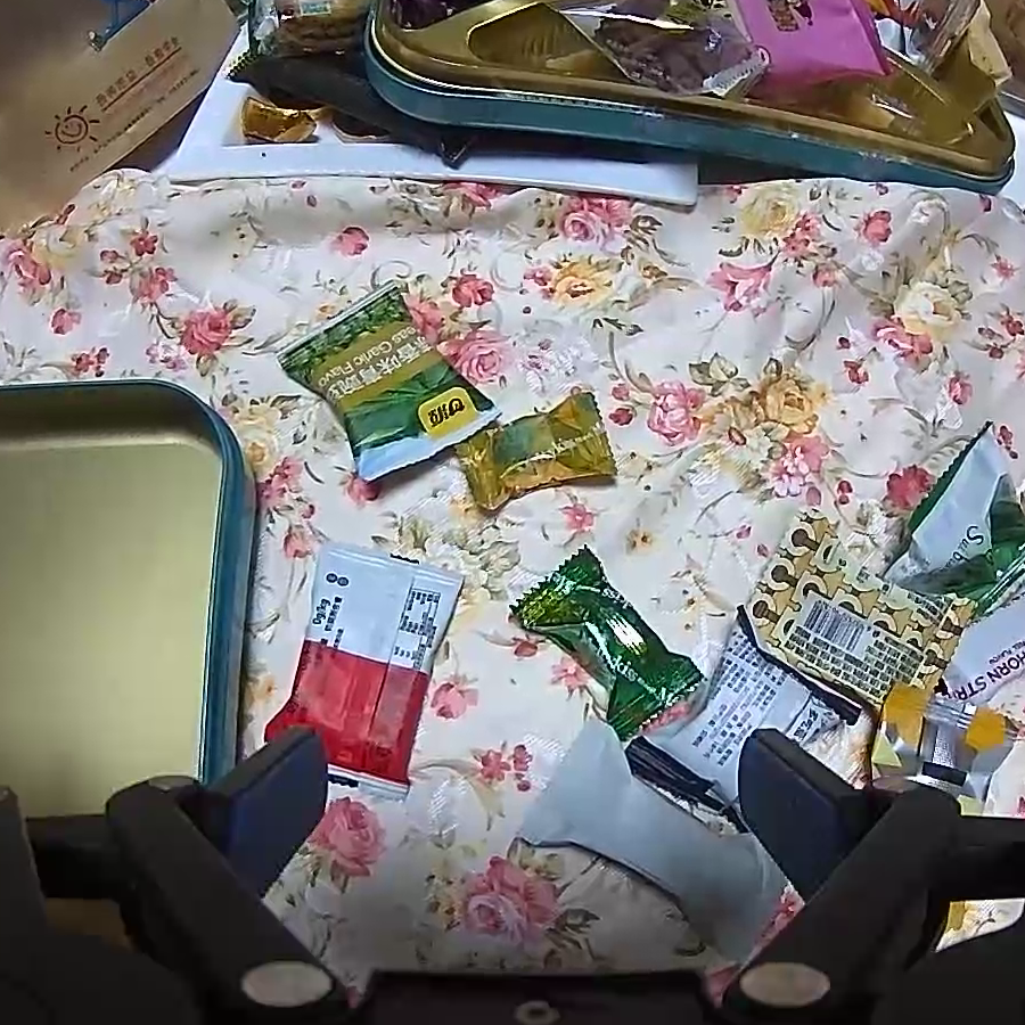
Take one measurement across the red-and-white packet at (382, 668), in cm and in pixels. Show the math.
Physical span: about 4.0 cm
Edges: (303, 645), (428, 682)
Span in the image = sqrt((428 - 303)^2 + (682 - 645)^2) = 130 px
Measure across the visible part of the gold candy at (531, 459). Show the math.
Physical span: about 5.0 cm
Edges: (467, 484), (604, 432)
Span in the image = sqrt((604 - 467)^2 + (484 - 432)^2) = 147 px
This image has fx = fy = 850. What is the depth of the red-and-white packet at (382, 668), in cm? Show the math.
Depth = focal length * physical span / span in the image = 850 * 4.0 / 130 = 26.2 cm
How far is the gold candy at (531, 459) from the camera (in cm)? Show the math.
Depth = focal length * physical span / span in the image = 850 * 5.0 / 147 = 28.9 cm
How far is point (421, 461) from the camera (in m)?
0.291
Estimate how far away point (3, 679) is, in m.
0.255
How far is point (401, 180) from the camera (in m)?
0.320
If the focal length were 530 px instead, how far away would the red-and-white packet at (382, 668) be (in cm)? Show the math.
Depth = focal length * physical span / span in the image = 530 * 4.0 / 130 = 16.3 cm
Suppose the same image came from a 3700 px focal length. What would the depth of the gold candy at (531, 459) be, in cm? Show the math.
Depth = focal length * physical span / span in the image = 3700 * 5.0 / 147 = 125.9 cm
